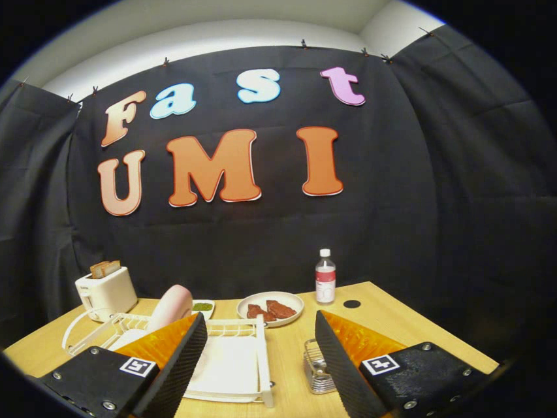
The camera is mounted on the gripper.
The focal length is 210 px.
Q: Depth reading at the spot at pixel (113, 359)?
A: 0.048 metres.
Q: Give me the range from the camera to the bottle seen at (325, 277).
A: 0.551 metres.
Q: The spot at pixel (174, 144) and the spot at pixel (395, 309): which one is nearer to the camera?
A: The spot at pixel (395, 309).
Q: What's the depth to the white toaster seen at (105, 294)?
A: 0.403 metres.
Q: the spot at pixel (144, 159) further than 1 metre from cam
(yes/no)
A: No.
Q: How much distance separates the camera from the spot at pixel (165, 274)?
A: 0.713 metres.
